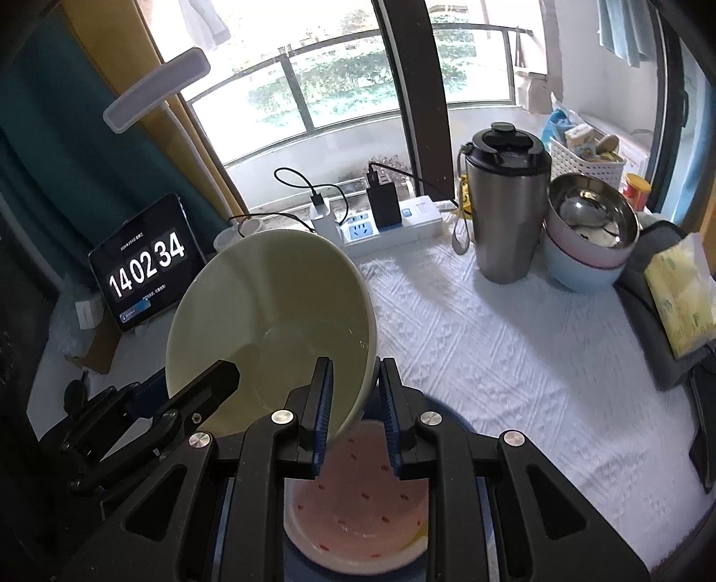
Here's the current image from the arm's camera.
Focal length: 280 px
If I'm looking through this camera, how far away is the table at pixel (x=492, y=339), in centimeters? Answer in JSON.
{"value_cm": 25.8}
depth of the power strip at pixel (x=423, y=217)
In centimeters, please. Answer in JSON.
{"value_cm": 37.1}
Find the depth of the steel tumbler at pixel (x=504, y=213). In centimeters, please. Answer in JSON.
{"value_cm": 22.3}
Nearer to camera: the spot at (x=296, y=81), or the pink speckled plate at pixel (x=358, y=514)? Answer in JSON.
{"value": "pink speckled plate at pixel (x=358, y=514)"}
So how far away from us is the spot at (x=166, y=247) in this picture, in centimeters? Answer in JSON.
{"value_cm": 38.6}
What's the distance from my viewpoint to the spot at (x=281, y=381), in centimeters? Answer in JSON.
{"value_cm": 16.7}
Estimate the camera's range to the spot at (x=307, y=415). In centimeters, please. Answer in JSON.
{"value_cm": 8.0}
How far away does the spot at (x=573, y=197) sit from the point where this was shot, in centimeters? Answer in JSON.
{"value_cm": 22.4}
